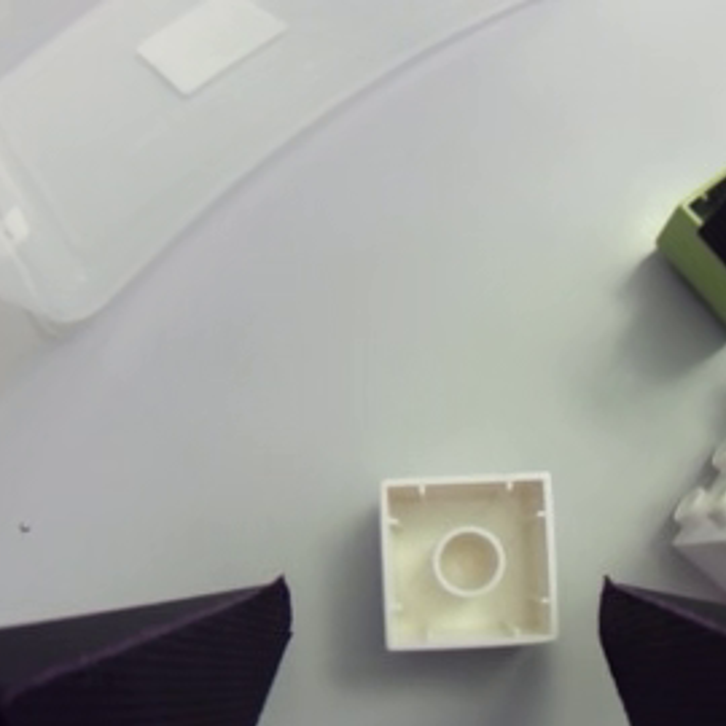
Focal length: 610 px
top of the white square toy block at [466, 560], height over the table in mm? It reaches 29 millimetres.
